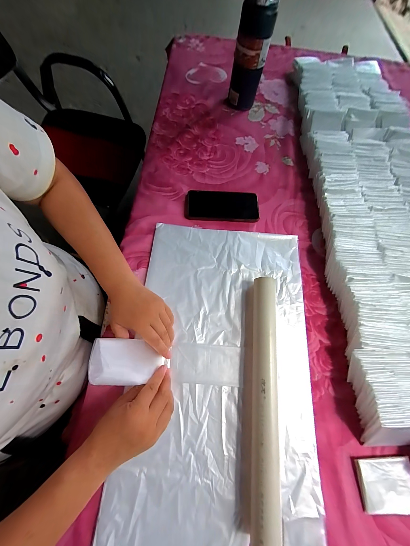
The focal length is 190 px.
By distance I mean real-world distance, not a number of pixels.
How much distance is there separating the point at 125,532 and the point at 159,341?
0.792 ft

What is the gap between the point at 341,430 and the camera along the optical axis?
12.06 inches

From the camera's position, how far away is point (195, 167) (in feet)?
1.573

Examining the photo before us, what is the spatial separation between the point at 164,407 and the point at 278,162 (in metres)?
0.583

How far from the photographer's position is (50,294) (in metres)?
0.217

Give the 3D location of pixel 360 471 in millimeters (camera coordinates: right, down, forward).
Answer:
(234, 299, 289)

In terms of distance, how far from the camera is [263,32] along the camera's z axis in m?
0.387

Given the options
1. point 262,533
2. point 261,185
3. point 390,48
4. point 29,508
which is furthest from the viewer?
point 390,48

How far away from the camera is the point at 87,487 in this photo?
222 mm

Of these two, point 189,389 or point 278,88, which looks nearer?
point 189,389

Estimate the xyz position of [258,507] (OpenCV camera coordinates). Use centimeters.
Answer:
(6.8, 29.8, 24.4)

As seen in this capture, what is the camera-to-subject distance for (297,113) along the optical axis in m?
0.536

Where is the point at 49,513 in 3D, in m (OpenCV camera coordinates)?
(-0.163, 0.253, 0.202)

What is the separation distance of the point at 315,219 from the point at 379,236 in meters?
0.123

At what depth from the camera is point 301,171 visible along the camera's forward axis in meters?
0.490

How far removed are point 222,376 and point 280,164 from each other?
511mm

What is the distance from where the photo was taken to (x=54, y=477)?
8.74 inches

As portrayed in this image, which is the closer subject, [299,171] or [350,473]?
[350,473]

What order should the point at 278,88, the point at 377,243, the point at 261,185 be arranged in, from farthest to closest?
the point at 278,88 > the point at 261,185 > the point at 377,243

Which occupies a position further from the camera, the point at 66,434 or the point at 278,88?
the point at 278,88

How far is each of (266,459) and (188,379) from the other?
0.478 feet

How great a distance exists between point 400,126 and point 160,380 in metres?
0.775

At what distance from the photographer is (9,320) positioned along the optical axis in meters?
0.179
